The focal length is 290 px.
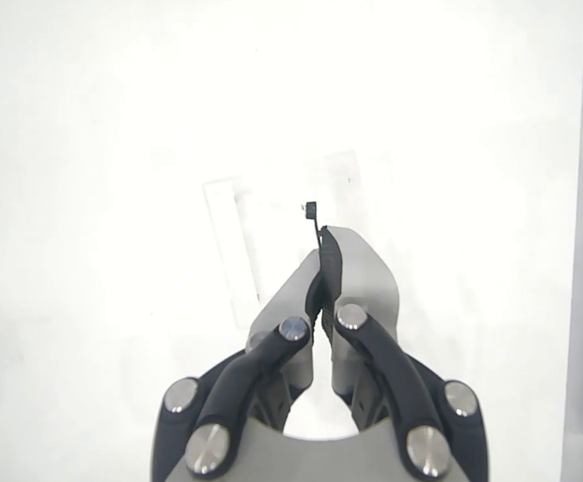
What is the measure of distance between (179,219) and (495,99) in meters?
0.246

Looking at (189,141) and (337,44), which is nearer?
(337,44)

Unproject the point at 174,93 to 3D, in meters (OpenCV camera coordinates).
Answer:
(-0.079, -0.104, 0.222)

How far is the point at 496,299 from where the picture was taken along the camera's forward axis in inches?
7.29

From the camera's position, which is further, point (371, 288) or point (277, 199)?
point (277, 199)

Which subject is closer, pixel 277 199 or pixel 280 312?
pixel 280 312

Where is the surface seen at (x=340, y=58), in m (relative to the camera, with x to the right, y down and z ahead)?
(0.036, -0.127, 0.197)

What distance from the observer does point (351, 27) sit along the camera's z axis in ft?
0.632

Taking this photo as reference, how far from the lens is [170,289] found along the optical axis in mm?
241

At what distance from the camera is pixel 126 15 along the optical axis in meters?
0.222

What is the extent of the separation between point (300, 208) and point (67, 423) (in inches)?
10.43

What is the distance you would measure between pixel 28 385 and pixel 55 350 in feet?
0.134

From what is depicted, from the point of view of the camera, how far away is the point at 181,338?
0.243 m

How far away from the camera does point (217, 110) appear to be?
0.218 meters

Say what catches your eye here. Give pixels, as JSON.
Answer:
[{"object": "zip tie", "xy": [311, 210]}]

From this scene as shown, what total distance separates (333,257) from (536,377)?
209 millimetres

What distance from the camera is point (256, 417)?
7.2 centimetres

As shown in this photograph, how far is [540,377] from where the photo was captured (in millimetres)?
182
